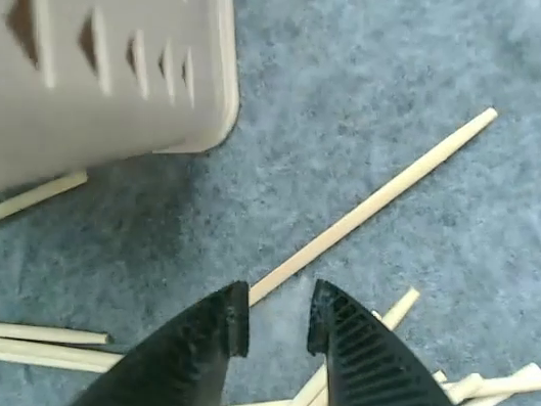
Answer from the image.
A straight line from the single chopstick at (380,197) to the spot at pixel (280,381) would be 9cm long.
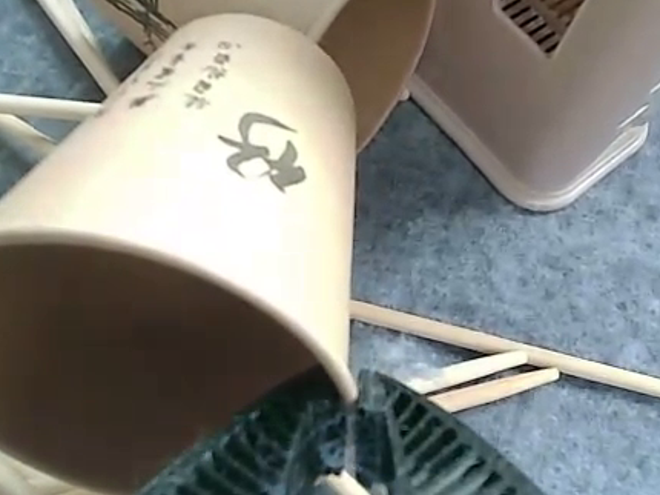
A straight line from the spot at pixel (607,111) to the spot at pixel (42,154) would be 17cm long.
